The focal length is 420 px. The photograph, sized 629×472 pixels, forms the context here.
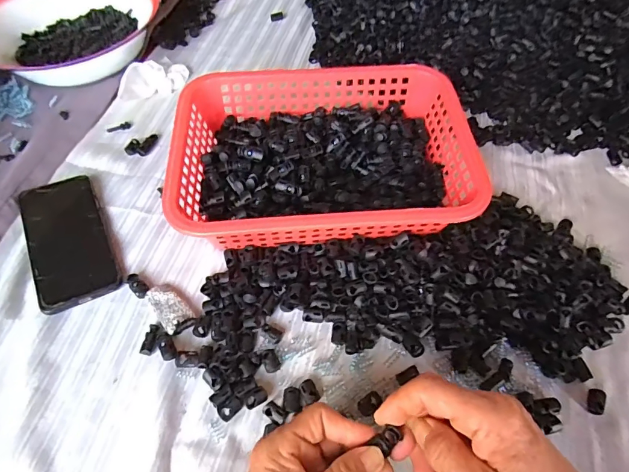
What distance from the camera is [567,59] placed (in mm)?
530

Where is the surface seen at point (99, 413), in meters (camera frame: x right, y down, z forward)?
(-0.183, 0.151, 0.356)

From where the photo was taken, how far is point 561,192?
47.4 centimetres

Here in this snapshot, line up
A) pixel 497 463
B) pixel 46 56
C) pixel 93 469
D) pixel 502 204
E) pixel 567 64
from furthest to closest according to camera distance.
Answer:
pixel 46 56
pixel 567 64
pixel 502 204
pixel 93 469
pixel 497 463

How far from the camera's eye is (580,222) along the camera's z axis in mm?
449

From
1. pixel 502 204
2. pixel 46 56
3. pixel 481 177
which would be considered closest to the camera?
pixel 481 177

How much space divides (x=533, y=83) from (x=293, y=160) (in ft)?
1.119

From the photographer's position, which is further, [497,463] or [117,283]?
[117,283]

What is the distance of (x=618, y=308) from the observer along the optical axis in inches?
15.44

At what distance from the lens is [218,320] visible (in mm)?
389

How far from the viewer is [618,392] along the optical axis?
0.363 meters

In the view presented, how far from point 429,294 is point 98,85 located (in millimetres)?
514

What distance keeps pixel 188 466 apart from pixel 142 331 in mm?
125

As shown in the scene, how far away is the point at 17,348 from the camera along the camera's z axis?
37.9 centimetres

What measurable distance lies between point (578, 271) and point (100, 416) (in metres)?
0.452

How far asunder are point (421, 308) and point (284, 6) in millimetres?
547

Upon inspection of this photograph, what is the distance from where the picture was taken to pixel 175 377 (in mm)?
364

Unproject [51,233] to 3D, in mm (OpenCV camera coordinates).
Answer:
(-275, -2, 438)

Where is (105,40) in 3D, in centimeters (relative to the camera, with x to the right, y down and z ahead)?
(-30.2, -28.4, 60.5)

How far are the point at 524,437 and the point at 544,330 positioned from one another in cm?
18.0

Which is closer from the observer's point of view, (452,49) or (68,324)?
(68,324)

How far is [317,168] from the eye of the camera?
0.437 m

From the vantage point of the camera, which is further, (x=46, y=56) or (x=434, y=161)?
(x=46, y=56)
